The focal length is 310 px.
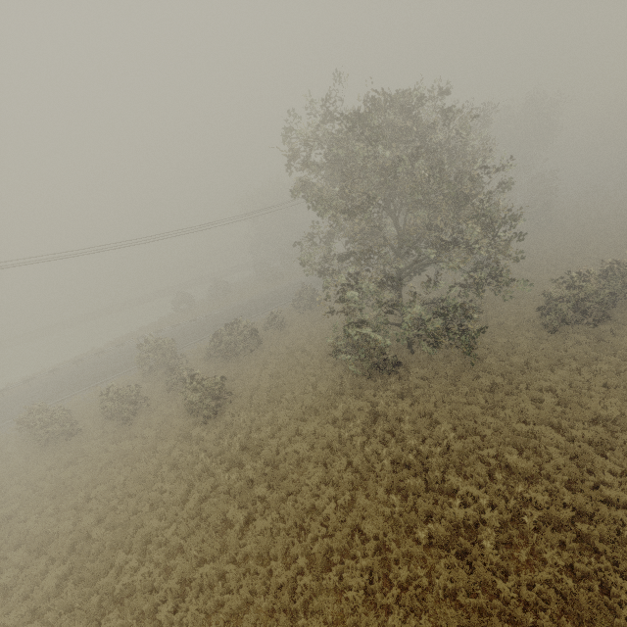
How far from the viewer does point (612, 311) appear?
19.5 metres

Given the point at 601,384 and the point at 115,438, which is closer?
the point at 601,384

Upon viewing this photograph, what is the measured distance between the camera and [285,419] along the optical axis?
16.9 m

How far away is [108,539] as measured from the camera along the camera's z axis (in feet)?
40.6

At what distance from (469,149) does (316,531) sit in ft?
62.2

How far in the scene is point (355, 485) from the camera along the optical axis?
12383 millimetres

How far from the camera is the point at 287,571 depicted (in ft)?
31.0

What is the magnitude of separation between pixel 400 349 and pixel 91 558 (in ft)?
58.3

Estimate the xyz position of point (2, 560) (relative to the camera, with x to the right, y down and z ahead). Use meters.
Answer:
(-12.20, 9.70, 12.30)

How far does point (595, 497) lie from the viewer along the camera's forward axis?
966 cm

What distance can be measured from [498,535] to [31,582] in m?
16.3

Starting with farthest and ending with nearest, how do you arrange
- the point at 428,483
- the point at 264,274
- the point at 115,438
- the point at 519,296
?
the point at 264,274, the point at 519,296, the point at 115,438, the point at 428,483

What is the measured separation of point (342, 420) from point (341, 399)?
4.73 ft

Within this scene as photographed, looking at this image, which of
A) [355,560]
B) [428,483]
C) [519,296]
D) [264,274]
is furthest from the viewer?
[264,274]

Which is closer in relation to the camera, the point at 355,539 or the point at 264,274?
the point at 355,539

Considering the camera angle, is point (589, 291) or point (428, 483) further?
point (589, 291)

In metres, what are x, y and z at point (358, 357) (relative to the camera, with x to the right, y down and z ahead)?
(2.58, 2.52, 18.12)

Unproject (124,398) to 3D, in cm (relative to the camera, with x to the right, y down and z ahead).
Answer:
(-1200, 539, 1995)

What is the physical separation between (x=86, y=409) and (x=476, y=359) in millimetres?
26491

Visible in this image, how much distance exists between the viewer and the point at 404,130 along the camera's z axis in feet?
45.7

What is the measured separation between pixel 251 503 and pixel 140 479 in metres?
6.32

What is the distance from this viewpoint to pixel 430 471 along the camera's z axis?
1144cm
